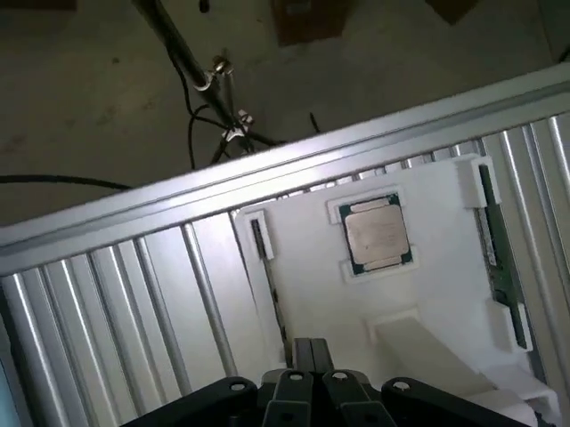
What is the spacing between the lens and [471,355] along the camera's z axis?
0.269 meters

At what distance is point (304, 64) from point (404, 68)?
12.54 inches

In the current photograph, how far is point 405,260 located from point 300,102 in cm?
92.5

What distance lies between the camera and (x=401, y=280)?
0.882 ft

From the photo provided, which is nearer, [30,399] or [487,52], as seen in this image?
[30,399]

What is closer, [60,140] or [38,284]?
[38,284]

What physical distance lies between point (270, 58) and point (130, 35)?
0.454 m

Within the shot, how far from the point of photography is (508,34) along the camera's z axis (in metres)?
1.103

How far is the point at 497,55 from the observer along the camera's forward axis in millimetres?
1101

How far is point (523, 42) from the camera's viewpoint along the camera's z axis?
3.613ft

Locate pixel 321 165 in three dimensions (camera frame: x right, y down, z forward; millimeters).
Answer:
(29, -41, 274)

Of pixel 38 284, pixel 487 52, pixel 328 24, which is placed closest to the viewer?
pixel 38 284

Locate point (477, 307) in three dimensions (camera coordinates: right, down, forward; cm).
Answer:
(15.0, 7.0, 26.9)

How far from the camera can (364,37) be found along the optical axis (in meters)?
1.104

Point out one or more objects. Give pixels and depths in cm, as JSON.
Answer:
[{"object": "white holder", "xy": [303, 266], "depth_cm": 26.9}, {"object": "ram", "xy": [499, 253], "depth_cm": 24.9}, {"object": "square processor chip", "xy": [378, 235], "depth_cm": 25.6}]

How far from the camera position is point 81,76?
110.9cm

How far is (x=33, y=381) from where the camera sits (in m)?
0.277

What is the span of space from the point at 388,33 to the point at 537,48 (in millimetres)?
473
